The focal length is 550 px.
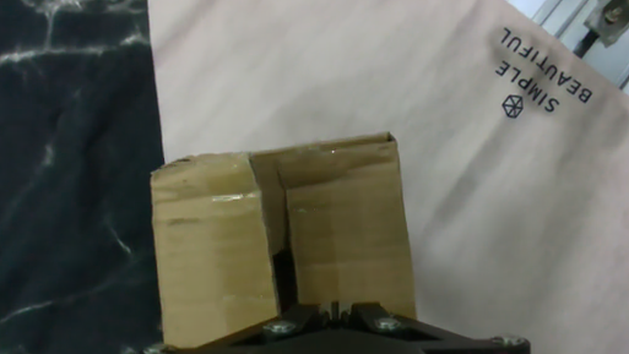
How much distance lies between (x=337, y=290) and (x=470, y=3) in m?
0.260

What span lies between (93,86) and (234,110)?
0.320 ft

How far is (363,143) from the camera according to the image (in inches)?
10.38

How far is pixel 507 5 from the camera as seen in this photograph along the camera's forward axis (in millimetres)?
412

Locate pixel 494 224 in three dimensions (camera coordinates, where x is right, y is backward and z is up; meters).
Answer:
(0.133, -0.404, -0.035)

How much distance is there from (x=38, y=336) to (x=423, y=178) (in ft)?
0.934

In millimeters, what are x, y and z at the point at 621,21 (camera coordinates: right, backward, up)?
(234, -410, 119)

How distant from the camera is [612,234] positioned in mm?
407

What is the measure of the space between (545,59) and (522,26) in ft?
0.099

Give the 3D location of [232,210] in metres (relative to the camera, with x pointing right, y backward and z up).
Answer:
(-0.034, -0.236, -0.014)

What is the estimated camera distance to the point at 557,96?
1.346 feet

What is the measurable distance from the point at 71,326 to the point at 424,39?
0.319 m

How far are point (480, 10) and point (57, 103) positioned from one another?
31.2 cm

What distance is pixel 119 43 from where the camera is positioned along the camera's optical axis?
0.397 meters

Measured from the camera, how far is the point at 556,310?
1.323 feet

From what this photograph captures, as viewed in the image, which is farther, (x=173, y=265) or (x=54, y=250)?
(x=54, y=250)

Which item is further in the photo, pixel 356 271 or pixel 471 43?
pixel 471 43

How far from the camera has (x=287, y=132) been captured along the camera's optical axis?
40.0 cm

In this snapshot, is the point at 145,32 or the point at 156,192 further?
the point at 145,32

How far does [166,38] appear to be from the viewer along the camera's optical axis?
39.8cm

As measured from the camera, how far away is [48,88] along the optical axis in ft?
1.288
